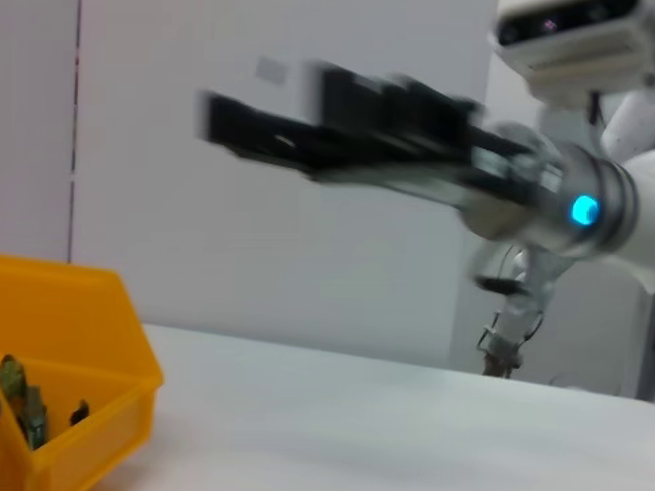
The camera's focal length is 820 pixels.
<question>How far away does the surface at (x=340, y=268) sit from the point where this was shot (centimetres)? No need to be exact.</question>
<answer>82</answer>
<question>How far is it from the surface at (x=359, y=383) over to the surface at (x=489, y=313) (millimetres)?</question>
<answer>1774</answer>
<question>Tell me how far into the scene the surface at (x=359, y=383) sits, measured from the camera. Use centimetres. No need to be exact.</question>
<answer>72</answer>
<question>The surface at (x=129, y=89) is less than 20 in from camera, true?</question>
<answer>no</answer>
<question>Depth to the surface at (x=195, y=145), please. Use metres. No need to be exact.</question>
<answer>0.82</answer>
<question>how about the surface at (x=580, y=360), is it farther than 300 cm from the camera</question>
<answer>no</answer>
